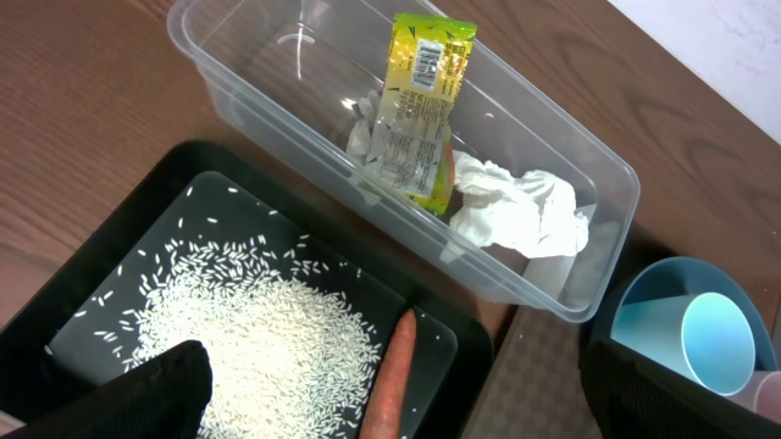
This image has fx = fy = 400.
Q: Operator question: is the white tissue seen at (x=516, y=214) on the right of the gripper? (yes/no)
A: yes
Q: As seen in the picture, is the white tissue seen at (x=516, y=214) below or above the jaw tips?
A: above
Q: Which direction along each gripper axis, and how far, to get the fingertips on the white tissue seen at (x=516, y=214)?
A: 9.5 centimetres to the right, 5.8 centimetres down and 20.6 centimetres forward
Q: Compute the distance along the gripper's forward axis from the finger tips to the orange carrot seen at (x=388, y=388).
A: 13.3 centimetres
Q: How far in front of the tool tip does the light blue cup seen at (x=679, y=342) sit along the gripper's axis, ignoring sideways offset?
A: 15.2 centimetres
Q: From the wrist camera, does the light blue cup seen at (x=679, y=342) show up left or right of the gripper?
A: right
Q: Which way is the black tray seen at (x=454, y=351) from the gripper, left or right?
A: right
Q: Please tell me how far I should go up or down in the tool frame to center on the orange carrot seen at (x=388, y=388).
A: 16.3 centimetres down
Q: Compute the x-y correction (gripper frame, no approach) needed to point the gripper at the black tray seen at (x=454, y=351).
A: 5.1 centimetres to the right and 16.9 centimetres down
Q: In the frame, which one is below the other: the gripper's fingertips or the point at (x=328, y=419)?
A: the point at (x=328, y=419)
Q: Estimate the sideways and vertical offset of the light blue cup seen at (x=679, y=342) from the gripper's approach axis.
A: 21.3 centimetres to the right and 13.8 centimetres down
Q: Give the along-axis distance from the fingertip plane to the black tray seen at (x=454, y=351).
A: 17.4 centimetres
